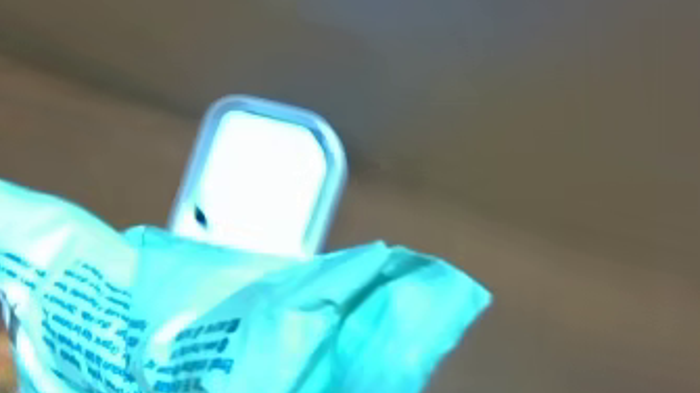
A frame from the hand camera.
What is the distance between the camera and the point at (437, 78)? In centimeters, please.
Close to 46.6 centimeters.
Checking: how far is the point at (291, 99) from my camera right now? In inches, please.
20.5 inches.
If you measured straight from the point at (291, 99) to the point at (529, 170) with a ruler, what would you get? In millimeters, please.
About 181 millimeters apart.
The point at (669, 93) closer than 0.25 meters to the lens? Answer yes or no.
No.
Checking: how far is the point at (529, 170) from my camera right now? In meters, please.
I'd say 0.494 meters.
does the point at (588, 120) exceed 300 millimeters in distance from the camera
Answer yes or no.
Yes.
